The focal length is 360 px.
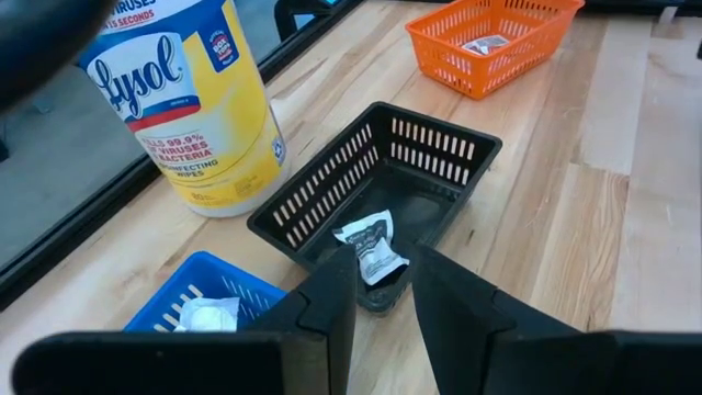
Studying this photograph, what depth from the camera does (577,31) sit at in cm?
44.3

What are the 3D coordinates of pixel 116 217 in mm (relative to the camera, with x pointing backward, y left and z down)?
(-346, 232, 17)

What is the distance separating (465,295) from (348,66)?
17.56 inches

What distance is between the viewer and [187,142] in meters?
0.254

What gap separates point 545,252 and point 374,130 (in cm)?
16.7

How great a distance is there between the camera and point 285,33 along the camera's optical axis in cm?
59.3

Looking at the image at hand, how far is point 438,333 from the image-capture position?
8.3 cm

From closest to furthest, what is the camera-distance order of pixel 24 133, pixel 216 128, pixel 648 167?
pixel 216 128 → pixel 648 167 → pixel 24 133

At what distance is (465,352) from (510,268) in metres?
0.203

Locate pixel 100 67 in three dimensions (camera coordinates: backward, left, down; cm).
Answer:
(-21.2, 15.3, -8.1)

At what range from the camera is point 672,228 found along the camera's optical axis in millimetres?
250

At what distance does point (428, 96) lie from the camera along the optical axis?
40.0 cm

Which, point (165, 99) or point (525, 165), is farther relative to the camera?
point (525, 165)

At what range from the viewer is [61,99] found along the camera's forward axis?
268.7cm

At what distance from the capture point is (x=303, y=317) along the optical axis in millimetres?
62

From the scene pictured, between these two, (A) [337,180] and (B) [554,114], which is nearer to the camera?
(A) [337,180]

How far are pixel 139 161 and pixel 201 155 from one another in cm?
15.7
